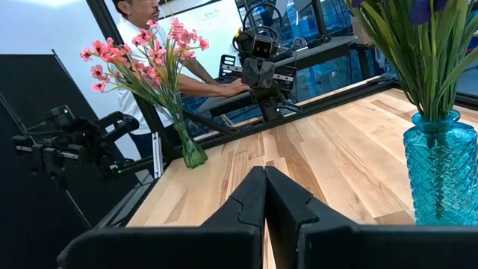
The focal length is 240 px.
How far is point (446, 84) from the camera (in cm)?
19.1
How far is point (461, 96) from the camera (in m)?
0.50
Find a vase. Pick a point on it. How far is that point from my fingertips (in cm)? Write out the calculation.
Where the fingertips would meet: pixel (267, 175), depth ~ 10.9 cm
Vase: pixel (195, 156), depth ~ 67.2 cm
Forward = object depth - fingertip depth = 67.2 - 10.9 = 56.3 cm
Right of the fingertips ~ -14.5 cm
Down from the fingertips ~ 4.2 cm
Total distance = sqrt(forward**2 + right**2 + down**2) = sqrt(56.3**2 + (-14.5)**2 + 4.2**2) = 58.3 cm
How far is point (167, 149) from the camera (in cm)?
80.1
